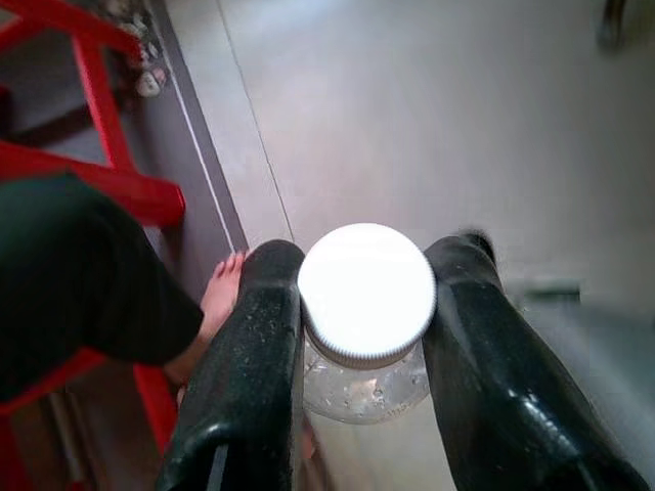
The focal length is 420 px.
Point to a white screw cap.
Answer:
(366, 293)

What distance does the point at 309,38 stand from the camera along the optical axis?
2.162ft

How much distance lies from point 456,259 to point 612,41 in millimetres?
661

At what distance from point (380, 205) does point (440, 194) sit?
92mm

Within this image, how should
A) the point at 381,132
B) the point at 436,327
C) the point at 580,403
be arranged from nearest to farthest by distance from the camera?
the point at 580,403 → the point at 436,327 → the point at 381,132

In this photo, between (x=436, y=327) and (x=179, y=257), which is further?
(x=179, y=257)

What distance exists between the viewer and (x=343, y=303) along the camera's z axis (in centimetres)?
7.9

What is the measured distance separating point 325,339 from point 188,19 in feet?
2.565

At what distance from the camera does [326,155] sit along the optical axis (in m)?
0.663

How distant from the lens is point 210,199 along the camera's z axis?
716 mm

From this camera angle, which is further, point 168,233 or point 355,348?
point 168,233

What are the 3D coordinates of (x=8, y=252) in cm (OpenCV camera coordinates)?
(-21.3, 0.5, 27.3)

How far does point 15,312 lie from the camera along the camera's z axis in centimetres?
27.3

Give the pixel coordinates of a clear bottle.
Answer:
[366,380]

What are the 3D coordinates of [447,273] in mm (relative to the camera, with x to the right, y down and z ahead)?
(24, 6, 86)

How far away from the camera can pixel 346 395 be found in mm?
103

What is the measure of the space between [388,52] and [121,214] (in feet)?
1.528

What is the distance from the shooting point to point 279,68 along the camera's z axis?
26.52 inches

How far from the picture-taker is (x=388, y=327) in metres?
0.077
